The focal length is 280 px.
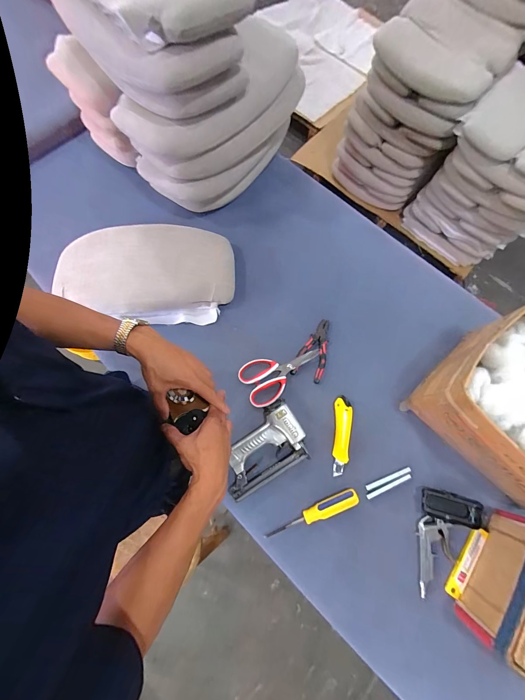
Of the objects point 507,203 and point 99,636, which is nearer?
point 99,636

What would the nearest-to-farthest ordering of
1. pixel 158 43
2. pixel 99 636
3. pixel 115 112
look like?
pixel 99 636, pixel 158 43, pixel 115 112

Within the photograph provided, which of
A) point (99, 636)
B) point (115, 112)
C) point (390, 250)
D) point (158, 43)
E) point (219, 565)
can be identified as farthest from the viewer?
point (219, 565)

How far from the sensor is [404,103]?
3.736 ft

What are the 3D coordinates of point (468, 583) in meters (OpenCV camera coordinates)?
(0.384, 0.436, 0.522)

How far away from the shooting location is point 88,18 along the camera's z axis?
0.53 metres

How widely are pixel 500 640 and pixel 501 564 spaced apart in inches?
4.45

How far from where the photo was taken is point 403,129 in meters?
1.20

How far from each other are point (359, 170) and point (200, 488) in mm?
1711

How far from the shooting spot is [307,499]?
576 mm

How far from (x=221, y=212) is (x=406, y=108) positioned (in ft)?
3.26

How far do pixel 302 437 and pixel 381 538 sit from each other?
245mm

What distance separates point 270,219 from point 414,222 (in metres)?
1.07

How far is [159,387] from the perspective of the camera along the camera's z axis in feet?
1.41

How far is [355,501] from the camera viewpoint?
21.81 inches

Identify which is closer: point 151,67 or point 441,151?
point 151,67

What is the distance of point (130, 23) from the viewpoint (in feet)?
1.51

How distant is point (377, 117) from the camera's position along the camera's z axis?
49.06 inches

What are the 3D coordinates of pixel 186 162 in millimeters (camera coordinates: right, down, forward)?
(-171, -422, 631)

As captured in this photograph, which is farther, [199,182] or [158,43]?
[199,182]

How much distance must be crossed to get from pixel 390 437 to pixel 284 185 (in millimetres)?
740

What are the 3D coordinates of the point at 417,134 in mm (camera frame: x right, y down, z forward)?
(647, -904, 1172)

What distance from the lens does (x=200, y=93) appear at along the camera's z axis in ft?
1.75
